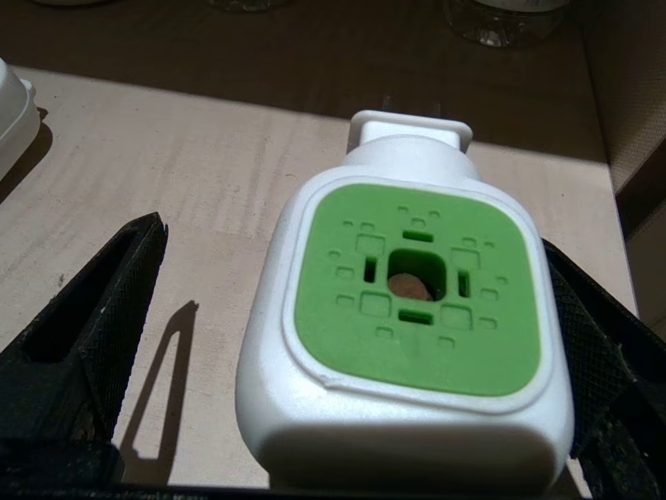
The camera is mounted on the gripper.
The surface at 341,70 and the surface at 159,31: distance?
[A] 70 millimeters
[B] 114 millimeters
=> B
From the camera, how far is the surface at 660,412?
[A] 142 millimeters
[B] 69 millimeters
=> B
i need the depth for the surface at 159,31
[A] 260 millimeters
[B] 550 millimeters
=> A
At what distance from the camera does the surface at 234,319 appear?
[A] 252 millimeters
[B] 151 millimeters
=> B
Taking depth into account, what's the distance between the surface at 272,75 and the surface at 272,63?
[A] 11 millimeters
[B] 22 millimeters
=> A
